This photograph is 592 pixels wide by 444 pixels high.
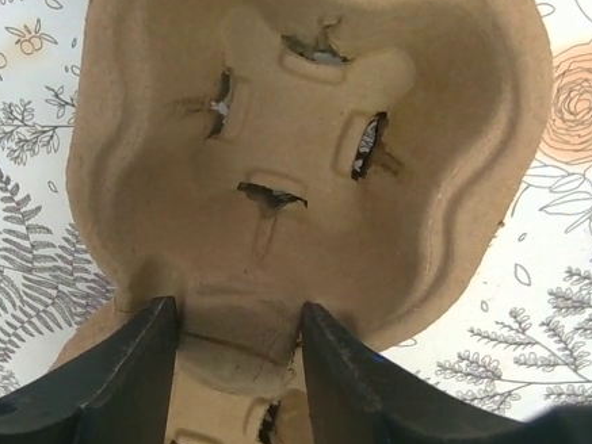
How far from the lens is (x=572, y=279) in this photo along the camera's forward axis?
203 millimetres

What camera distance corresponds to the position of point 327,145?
0.160 metres

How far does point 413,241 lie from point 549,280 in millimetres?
97

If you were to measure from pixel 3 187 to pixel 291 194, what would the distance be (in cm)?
12.3

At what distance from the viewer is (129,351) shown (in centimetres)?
9.8

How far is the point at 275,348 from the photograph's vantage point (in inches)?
5.59

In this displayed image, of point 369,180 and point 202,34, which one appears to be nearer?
point 202,34

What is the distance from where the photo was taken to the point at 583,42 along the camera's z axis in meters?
0.179

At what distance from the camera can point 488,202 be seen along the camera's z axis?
0.123 m

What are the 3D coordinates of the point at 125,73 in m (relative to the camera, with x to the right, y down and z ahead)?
(-0.037, -0.032, 0.114)

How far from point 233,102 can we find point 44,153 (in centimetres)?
9.1

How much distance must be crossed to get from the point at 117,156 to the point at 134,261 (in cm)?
2.9

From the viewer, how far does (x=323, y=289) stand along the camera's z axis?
0.146 m

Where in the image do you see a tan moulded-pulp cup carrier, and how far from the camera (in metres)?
(294, 122), 0.158 metres

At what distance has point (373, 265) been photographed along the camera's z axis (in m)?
0.146

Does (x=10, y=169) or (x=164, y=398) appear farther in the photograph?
(x=10, y=169)

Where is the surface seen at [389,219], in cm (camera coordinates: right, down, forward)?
(2.4, 0.0, 14.4)

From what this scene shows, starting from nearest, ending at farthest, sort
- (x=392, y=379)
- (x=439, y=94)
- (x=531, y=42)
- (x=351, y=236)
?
(x=392, y=379), (x=531, y=42), (x=439, y=94), (x=351, y=236)
